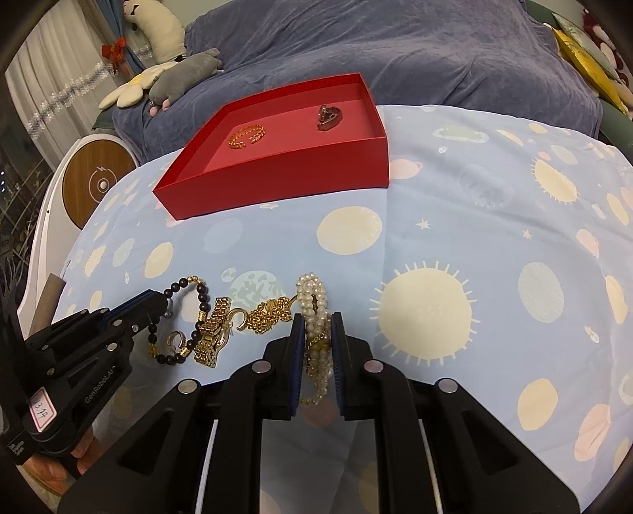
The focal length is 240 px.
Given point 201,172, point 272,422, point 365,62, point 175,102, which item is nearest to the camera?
point 272,422

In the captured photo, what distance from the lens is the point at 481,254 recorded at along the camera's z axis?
5.74 inches

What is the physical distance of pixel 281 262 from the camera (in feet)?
0.60

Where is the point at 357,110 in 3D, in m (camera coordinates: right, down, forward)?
(0.059, -0.214, 0.308)

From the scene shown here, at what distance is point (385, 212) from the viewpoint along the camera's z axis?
187 millimetres

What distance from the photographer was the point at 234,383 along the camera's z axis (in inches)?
2.68

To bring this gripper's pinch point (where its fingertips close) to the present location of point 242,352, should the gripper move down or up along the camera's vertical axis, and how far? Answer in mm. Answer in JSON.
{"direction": "down", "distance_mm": 27}

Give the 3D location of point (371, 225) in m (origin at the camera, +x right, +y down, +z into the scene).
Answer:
(0.042, -0.024, 0.183)

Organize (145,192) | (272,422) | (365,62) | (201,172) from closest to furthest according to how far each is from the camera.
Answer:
(272,422), (201,172), (145,192), (365,62)

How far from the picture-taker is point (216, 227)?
226mm

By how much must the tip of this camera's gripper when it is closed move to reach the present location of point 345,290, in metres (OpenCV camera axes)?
(0.018, -0.014, 0.028)

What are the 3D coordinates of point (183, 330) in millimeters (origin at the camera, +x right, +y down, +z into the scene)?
(-106, 59, 167)

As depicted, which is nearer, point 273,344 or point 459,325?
point 273,344

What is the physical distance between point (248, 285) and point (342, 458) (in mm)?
135

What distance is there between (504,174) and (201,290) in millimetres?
297

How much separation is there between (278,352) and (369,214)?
13.6cm

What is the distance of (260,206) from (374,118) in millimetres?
148

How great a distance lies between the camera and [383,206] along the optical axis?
19.1cm

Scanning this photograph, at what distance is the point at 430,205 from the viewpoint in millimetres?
180

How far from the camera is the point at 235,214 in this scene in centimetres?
22.9

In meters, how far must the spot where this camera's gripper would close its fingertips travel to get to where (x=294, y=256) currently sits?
0.07

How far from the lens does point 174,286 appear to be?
17.7 cm

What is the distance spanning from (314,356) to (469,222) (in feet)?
0.49

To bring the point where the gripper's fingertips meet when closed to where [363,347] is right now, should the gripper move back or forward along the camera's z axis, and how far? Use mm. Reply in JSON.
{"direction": "back", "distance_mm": 37}

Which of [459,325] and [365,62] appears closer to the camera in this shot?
[459,325]

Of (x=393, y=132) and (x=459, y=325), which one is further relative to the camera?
(x=393, y=132)

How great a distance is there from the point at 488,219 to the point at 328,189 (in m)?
0.14
